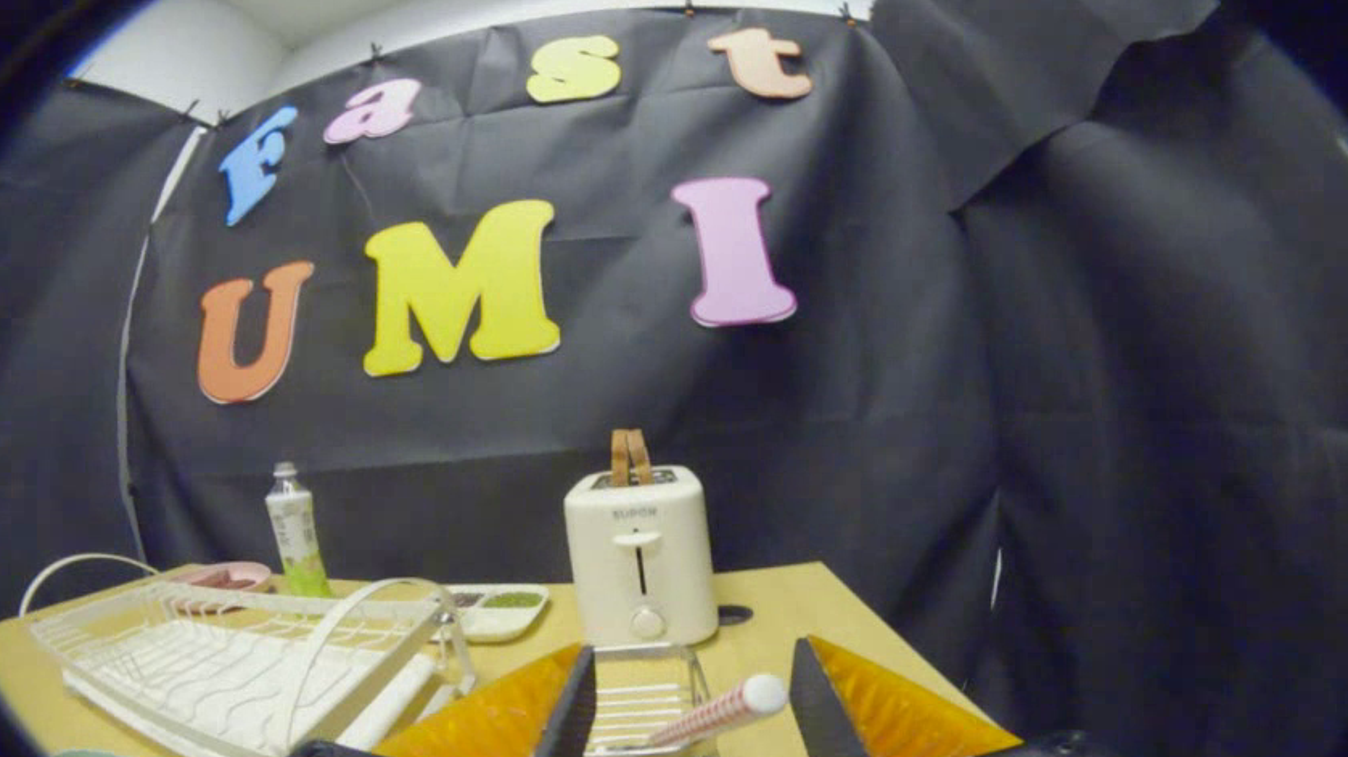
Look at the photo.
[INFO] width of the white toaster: 11.1 cm
